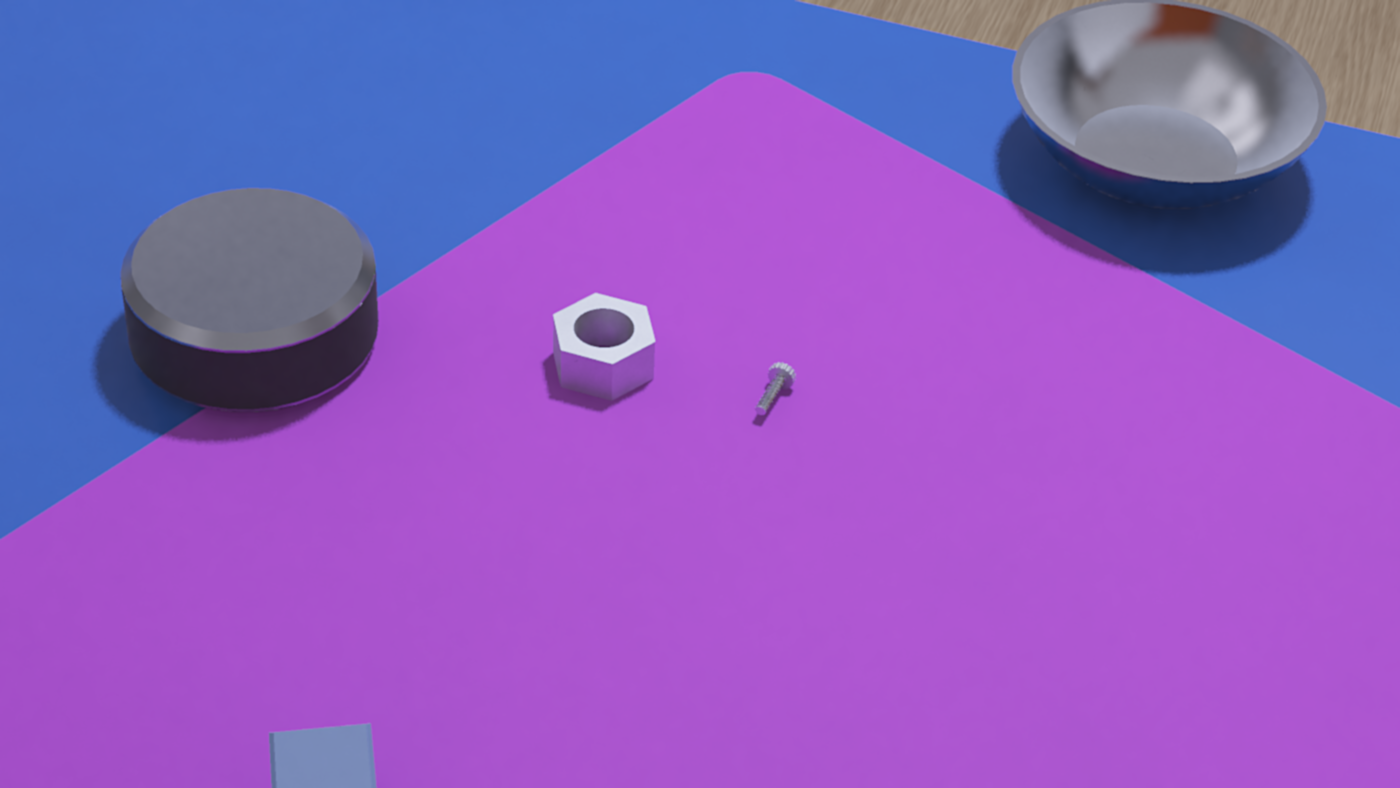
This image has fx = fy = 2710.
Q1. Estimate how far from the lens the can at x=250, y=299 is. Round it. Reply in plain English.
A1. I'd estimate 0.89 metres.

Q2. depth of the nut at x=603, y=330
Round it. Reply in plain English.
A2. Somewhere near 0.93 metres.

Q3. From the camera's viewpoint, is the surface at x=1397, y=454 closer in than the bowl at x=1167, y=101?
A3. Yes

Q4. Work out how far the bolt at x=778, y=382 is from the camera's viewpoint. Round it. Reply in plain English.
A4. The bolt at x=778, y=382 sits about 0.92 metres away.

Q5. Which is the far one, the surface at x=238, y=90 or the surface at x=74, y=745? Reply in plain English.
A5. I'd go with the surface at x=238, y=90.

